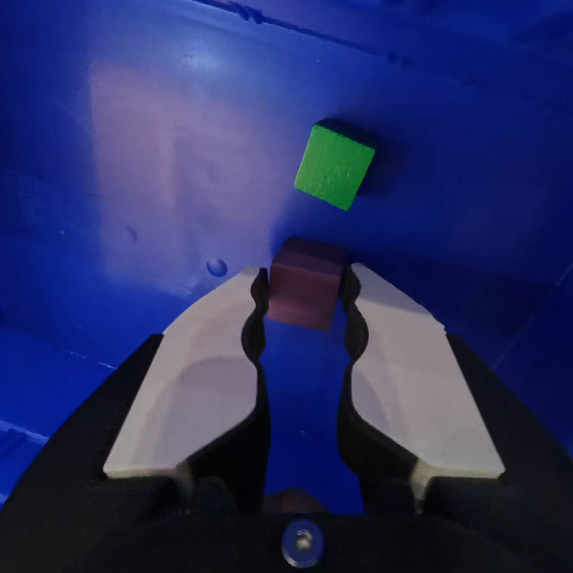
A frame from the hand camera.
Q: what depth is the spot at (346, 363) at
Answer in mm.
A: 167
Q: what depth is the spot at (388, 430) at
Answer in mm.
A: 66
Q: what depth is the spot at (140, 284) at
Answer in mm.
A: 178
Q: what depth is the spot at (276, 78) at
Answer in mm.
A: 120
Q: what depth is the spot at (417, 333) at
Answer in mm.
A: 90
